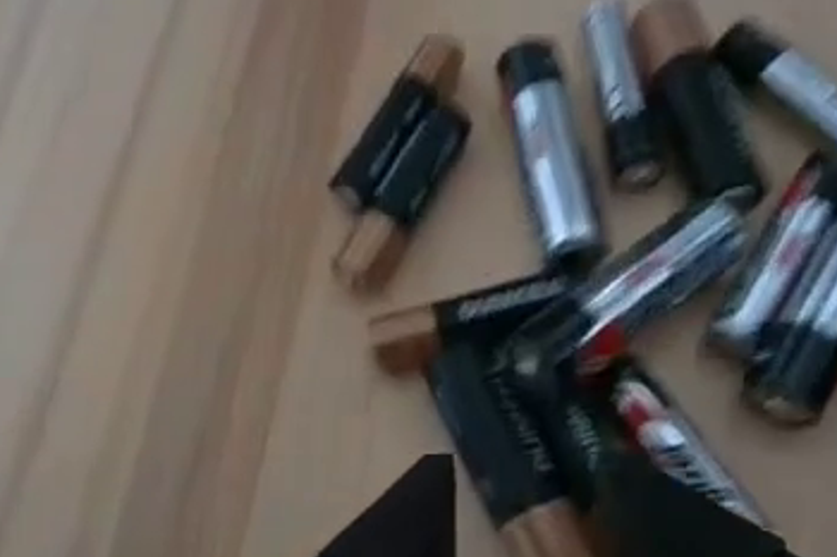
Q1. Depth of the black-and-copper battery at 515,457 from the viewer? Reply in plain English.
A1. Its depth is about 0.133 meters.

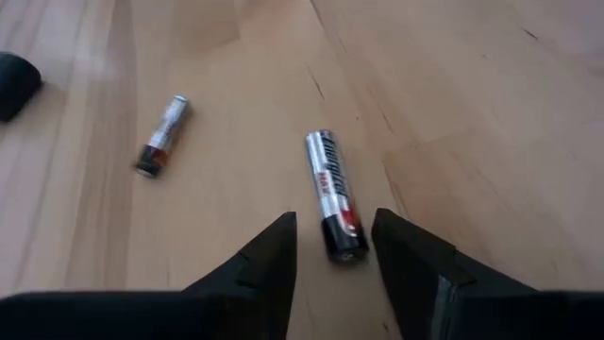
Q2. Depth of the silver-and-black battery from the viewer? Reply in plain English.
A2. Its depth is about 0.103 meters.

